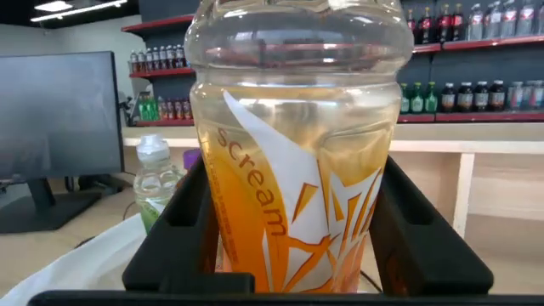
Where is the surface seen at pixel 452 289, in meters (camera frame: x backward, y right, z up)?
(-0.064, 0.041, -0.032)

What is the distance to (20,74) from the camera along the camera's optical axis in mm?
637

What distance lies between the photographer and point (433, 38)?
159.3 centimetres

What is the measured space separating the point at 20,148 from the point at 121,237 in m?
0.439

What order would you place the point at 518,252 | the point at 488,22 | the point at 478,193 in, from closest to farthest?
the point at 518,252 < the point at 478,193 < the point at 488,22

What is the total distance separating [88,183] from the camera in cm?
81.8

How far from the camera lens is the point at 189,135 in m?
0.627

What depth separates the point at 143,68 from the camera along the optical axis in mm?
2050

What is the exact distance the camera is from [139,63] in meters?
2.043

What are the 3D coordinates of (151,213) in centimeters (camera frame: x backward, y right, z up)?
(-35.0, -15.3, -7.7)

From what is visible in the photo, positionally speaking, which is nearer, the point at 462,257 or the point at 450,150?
the point at 462,257

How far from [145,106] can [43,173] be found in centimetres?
148.4

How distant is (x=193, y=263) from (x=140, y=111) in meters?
2.157

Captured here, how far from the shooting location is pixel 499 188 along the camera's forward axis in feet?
1.641

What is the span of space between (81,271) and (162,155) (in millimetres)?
201

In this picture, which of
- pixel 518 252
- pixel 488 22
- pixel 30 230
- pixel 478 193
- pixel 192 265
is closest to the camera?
pixel 192 265

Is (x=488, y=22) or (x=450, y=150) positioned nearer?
(x=450, y=150)

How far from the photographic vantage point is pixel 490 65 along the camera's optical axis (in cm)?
170.5

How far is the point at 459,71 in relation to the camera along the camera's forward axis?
177.6 centimetres

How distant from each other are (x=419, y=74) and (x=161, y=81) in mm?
1945

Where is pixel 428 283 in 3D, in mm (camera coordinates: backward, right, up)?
(-64, 36, -30)

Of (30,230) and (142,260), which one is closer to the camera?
(142,260)

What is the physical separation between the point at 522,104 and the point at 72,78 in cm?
209.0
